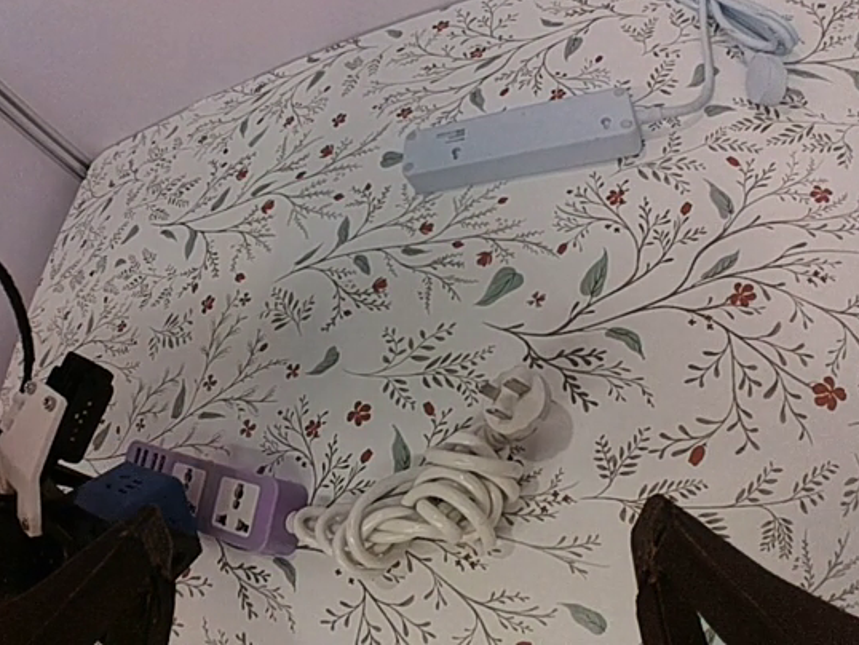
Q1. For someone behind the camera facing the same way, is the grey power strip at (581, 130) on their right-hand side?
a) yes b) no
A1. a

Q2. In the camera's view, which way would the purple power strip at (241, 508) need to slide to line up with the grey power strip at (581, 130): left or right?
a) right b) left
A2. a

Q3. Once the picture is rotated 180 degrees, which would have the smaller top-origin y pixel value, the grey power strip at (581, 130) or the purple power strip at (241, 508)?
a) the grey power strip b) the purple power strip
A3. b

